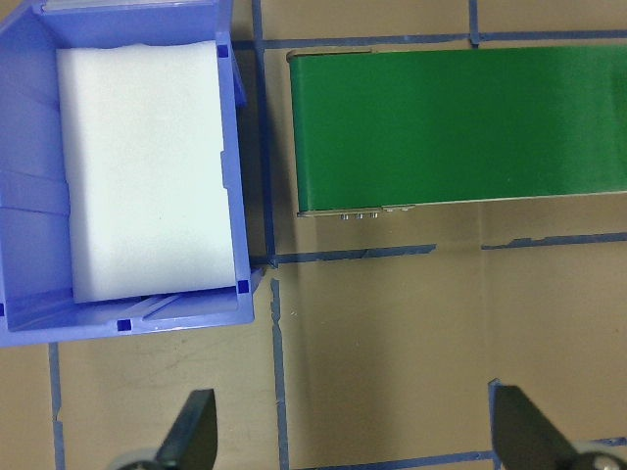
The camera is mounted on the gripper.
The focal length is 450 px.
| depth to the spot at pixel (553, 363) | 510 mm |
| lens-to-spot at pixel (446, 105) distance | 434 mm |
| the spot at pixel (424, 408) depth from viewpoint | 503 mm |
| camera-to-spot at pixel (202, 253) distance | 455 mm |
